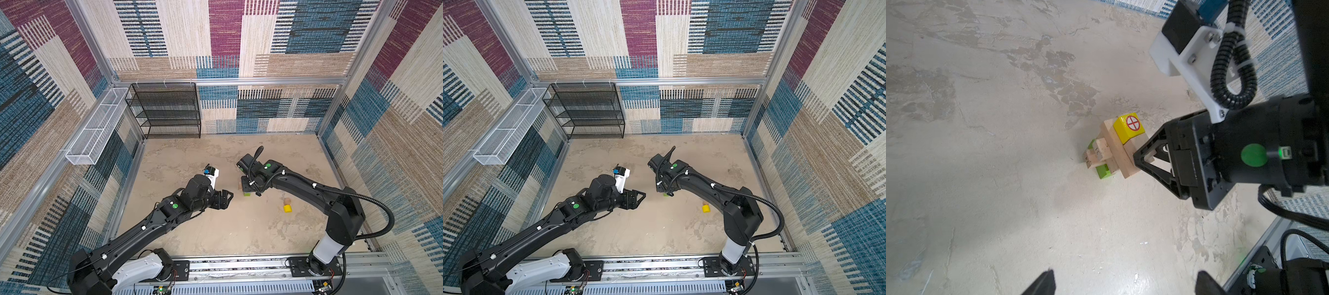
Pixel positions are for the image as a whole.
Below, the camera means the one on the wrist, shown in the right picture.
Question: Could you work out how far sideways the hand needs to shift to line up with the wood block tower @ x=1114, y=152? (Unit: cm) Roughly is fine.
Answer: Approximately 1 centimetre left.

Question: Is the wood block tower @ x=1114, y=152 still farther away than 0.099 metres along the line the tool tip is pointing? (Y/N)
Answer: Y

